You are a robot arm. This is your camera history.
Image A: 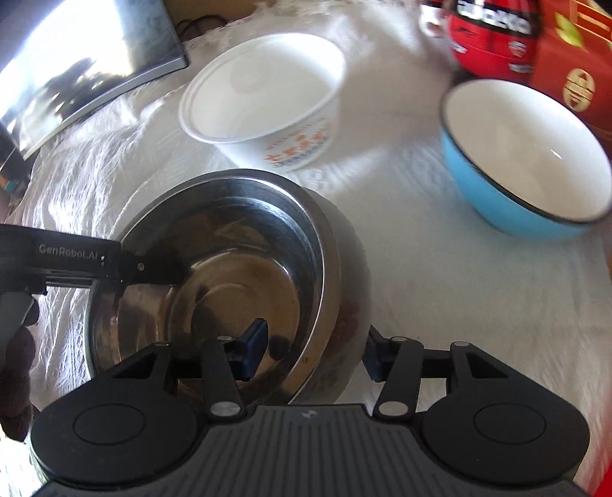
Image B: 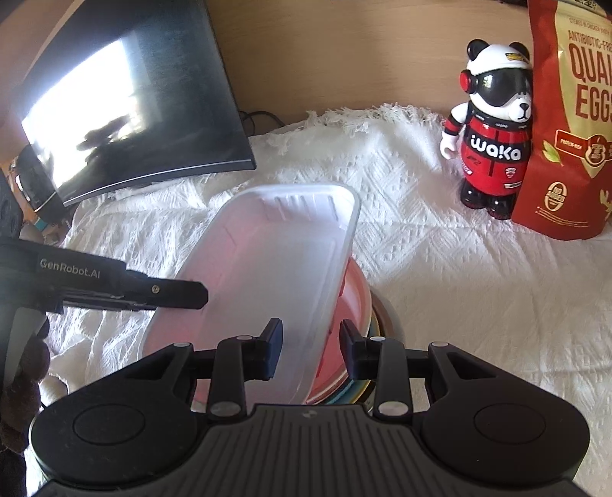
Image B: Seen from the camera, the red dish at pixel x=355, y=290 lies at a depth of 7.1 inches.
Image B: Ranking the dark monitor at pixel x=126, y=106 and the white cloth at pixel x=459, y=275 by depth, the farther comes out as the dark monitor.
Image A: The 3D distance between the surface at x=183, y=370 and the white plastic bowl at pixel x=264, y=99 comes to 11.4 inches.
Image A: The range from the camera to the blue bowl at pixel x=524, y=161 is 7.2 inches.
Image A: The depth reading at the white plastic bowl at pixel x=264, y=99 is 10.9 inches.
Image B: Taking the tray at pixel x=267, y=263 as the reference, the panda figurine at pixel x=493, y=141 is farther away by 2.5 inches.
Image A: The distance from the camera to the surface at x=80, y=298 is 9.3 inches.
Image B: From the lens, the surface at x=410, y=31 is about 11.2 inches away.
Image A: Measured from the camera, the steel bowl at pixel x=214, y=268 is 6.6 inches away.
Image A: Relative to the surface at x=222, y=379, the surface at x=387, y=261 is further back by 4.8 inches.
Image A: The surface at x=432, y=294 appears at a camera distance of 6.7 inches.
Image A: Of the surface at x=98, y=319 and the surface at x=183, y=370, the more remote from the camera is the surface at x=98, y=319.
